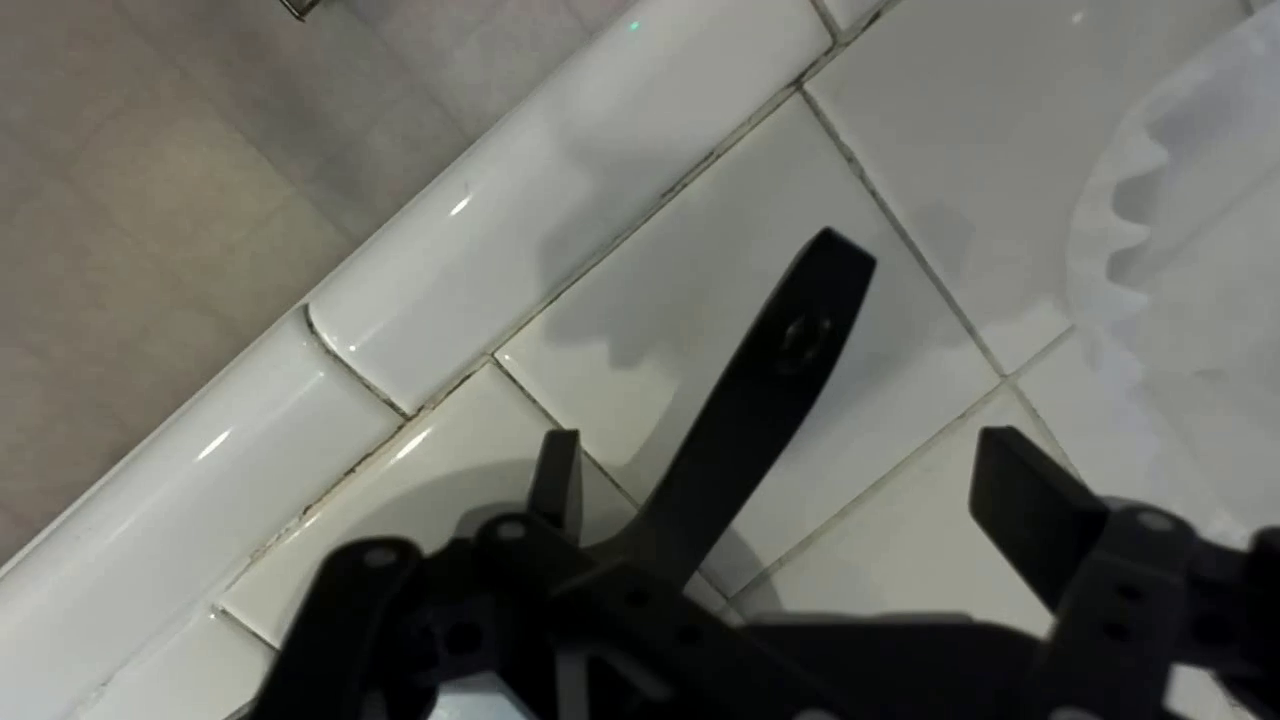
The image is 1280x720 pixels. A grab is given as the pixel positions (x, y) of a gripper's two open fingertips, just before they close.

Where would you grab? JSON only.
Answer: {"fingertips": [[631, 280], [815, 449]]}

